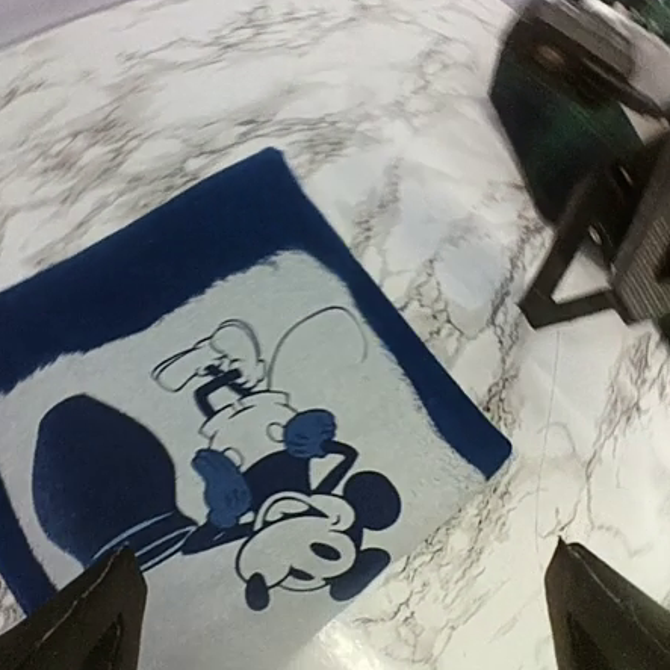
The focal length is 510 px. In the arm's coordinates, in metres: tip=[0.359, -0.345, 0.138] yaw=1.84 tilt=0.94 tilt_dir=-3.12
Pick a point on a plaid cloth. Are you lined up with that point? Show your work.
Plaid cloth: at (561, 139)
Spot straight below the gripper: (253, 567)
Offset right in the picture ≈ 0.194 m
Offset up in the picture ≈ 0.268 m
Picture right, in the arm's axes = (cos(yaw), sin(yaw)) = (cos(1.84), sin(1.84)) = (-0.266, 0.964)
Picture up, in the arm's axes = (-sin(yaw), cos(yaw)) = (-0.964, -0.266)
Move = offset right × picture right + offset up × picture up = 0.194 × (-0.266, 0.964) + 0.268 × (-0.964, -0.266) = (-0.310, 0.116) m
New position = tip + move = (0.359, -0.345) + (-0.310, 0.116) = (0.049, -0.229) m
Length of the move = √((-0.310)² + 0.116²) = 0.331 m
Lined up (within 0.02 m)? 0.331 ≥ 0.02, so no
